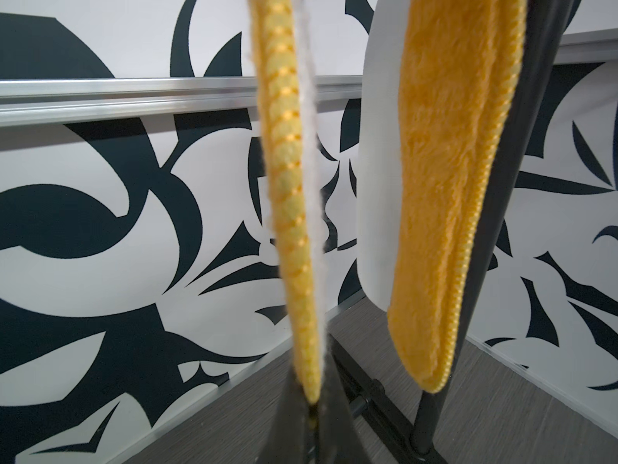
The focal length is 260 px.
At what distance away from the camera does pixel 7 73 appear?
0.653 feet

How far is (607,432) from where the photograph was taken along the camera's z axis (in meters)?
0.361

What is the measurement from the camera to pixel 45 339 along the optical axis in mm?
276

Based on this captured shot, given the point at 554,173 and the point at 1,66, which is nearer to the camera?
the point at 1,66

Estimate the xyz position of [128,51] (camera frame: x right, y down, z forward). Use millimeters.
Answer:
(-172, -160, 238)

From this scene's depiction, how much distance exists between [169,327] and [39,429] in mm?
154

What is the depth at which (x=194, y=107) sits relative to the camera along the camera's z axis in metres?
0.261

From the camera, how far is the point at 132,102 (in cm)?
23.5

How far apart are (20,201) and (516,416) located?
638 mm

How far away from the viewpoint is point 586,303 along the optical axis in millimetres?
393

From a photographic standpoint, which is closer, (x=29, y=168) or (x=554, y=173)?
(x=29, y=168)

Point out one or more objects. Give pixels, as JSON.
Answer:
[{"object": "yellow-rimmed insole", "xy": [291, 201]}]

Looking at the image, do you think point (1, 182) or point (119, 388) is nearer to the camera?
point (1, 182)

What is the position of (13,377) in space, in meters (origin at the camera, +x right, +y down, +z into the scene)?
(-0.305, 0.140, 0.270)

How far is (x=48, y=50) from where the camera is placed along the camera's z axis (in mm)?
208

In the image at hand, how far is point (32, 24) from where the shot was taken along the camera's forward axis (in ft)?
0.650

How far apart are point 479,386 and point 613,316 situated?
205 mm

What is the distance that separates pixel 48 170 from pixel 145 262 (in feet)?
0.414
